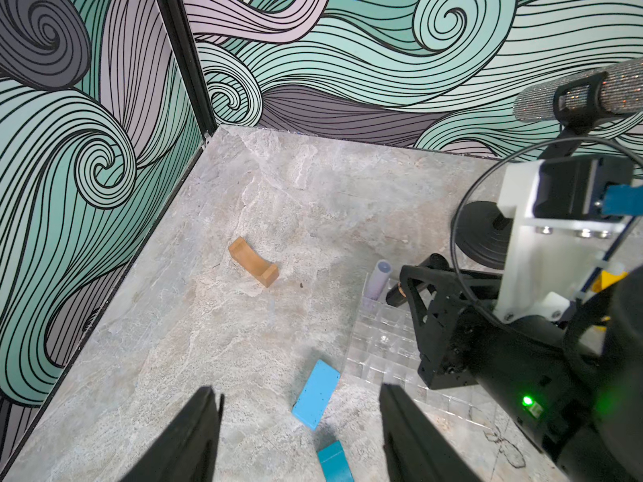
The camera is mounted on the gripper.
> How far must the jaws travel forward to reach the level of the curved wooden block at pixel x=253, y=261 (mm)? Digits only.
270
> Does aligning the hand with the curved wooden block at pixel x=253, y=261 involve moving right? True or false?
false
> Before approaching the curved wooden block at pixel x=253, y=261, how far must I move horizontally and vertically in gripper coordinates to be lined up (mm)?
65 left, 104 down
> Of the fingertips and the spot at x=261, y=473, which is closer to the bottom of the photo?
the spot at x=261, y=473
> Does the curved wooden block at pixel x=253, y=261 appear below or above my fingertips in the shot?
above
